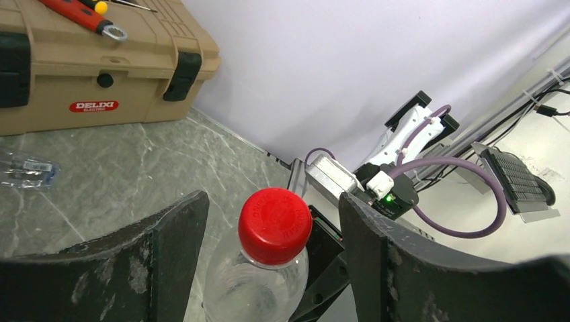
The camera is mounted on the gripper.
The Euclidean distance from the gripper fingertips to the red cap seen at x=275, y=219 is 2.2 centimetres.
